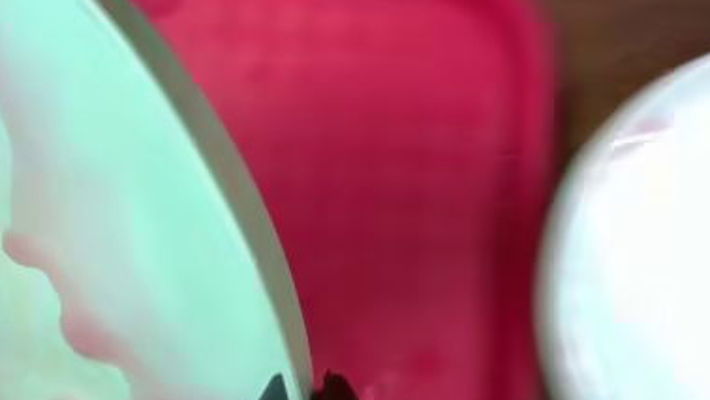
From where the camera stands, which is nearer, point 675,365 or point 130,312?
point 130,312

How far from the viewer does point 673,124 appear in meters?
0.222

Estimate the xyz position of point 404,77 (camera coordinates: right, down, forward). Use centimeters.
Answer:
(1.9, -4.9, 24.5)

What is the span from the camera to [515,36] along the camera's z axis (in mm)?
239

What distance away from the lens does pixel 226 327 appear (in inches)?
4.13

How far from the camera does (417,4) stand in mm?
246

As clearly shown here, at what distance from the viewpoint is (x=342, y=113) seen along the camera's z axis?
0.245 m

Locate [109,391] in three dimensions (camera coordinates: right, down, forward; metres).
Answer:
(-0.051, 0.040, 0.125)

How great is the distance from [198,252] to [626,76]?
0.201m

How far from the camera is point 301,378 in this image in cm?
8.0

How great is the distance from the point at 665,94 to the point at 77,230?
195 mm

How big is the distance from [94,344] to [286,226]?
0.123m

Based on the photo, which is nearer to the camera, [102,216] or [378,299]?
[102,216]

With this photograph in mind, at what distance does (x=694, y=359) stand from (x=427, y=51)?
15.0 centimetres

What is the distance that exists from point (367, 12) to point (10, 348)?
0.178m

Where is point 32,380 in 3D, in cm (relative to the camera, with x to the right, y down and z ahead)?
(-7.4, 4.2, 13.6)

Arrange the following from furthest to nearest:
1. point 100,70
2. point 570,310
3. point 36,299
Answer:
point 570,310 > point 36,299 > point 100,70

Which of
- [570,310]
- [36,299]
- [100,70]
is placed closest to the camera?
[100,70]

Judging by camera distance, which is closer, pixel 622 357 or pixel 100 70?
pixel 100 70

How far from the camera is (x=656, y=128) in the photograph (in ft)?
0.725

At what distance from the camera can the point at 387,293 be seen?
0.241 m

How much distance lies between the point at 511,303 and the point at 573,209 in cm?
4.4

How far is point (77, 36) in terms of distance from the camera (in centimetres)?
10.0
